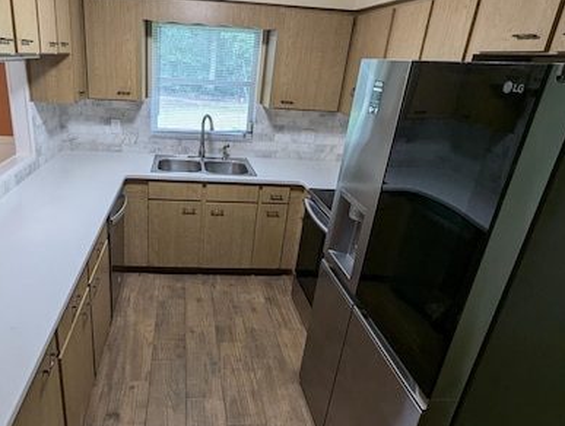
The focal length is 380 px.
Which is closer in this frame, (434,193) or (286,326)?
(434,193)

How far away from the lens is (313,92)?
324cm

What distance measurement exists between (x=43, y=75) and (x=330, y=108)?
7.32ft

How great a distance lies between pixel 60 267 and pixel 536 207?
1.55 metres

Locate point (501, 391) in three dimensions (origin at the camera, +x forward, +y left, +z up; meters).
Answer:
(1.26, -0.60, -0.51)

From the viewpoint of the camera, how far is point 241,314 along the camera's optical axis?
2.85 metres

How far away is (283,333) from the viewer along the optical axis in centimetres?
273

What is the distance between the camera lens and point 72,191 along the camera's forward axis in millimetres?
2205

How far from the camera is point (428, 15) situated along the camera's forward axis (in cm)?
234

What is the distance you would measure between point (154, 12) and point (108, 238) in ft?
5.78

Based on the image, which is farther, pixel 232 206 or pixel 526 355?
pixel 232 206

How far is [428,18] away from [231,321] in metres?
2.25

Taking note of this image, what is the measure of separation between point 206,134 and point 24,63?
1.55 metres

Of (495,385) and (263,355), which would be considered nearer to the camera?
(495,385)

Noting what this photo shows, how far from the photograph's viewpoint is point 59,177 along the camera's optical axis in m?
2.43

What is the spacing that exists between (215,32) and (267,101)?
76cm

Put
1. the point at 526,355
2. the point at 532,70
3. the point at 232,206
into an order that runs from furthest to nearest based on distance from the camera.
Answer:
the point at 232,206, the point at 526,355, the point at 532,70

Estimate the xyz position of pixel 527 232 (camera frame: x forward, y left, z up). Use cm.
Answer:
(106, -57, -5)

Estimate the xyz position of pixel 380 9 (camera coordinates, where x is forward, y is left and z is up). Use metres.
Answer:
(2.86, -0.64, 1.43)

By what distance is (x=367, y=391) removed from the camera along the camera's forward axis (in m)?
1.55

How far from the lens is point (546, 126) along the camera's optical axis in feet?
3.21

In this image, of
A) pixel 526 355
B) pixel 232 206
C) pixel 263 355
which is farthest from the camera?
pixel 232 206

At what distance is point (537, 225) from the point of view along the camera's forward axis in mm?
1061
